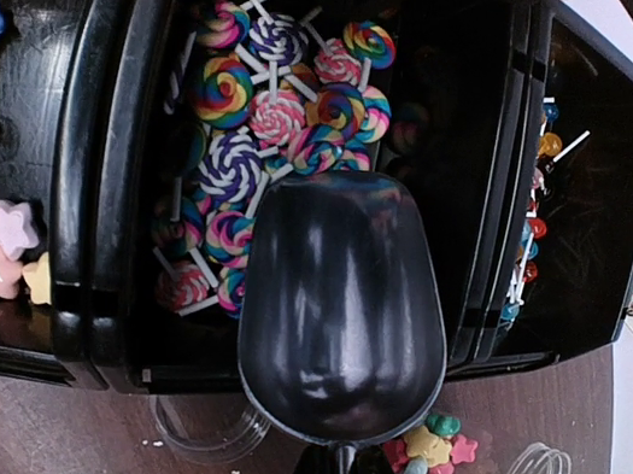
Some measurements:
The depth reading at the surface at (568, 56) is 151 mm.
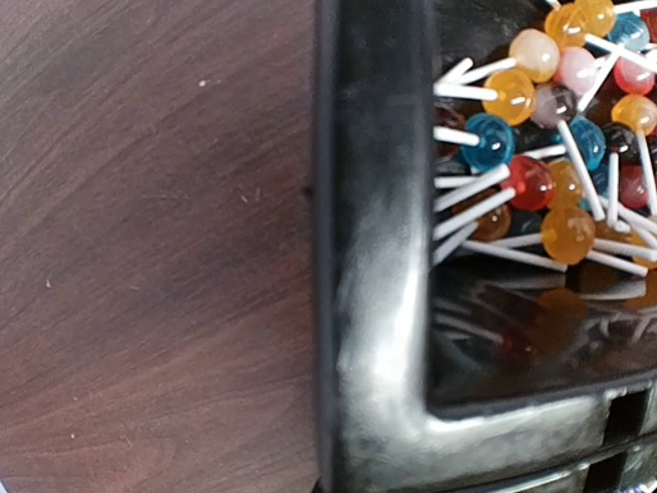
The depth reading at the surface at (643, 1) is 100 mm.
